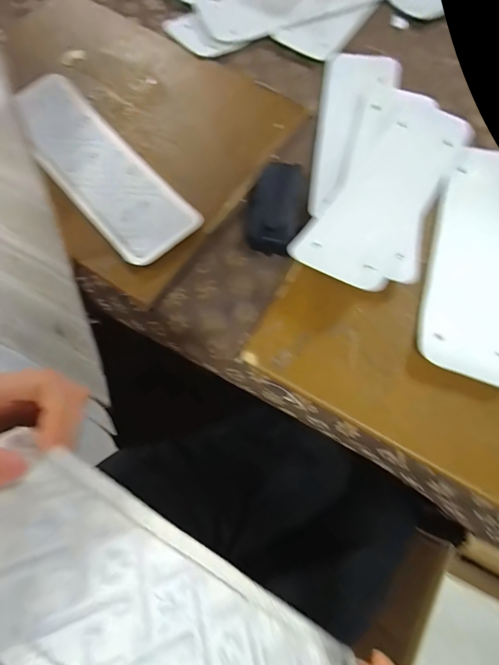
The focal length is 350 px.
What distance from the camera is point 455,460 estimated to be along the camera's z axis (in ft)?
0.97

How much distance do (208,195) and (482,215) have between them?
0.30 metres

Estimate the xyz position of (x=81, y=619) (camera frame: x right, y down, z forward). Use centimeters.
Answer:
(-9.0, 15.4, 19.0)

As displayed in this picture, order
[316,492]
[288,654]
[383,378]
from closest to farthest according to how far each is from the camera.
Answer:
[288,654]
[383,378]
[316,492]

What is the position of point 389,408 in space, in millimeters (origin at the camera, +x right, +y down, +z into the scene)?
(122, 66, 310)

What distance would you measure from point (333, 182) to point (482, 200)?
0.16 meters

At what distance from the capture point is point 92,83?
0.45m

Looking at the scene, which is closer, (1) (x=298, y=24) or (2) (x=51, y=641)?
(2) (x=51, y=641)

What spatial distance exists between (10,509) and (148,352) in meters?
0.68

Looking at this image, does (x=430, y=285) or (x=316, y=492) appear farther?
(x=316, y=492)

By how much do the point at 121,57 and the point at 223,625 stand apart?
0.60 metres

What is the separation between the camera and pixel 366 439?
0.32m

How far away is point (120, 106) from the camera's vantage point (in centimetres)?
42.3

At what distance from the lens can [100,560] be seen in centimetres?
20.6

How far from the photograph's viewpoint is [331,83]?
0.45 metres

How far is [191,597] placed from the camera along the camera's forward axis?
217 mm

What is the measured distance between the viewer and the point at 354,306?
0.34 m

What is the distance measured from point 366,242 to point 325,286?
0.191 ft

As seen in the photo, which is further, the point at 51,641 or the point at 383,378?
the point at 383,378

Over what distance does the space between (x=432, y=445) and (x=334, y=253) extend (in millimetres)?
188

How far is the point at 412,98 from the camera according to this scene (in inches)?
16.97

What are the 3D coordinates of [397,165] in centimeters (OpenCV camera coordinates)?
(16.1, -18.2, 38.7)

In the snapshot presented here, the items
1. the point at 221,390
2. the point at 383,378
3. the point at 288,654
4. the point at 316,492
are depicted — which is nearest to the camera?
the point at 288,654
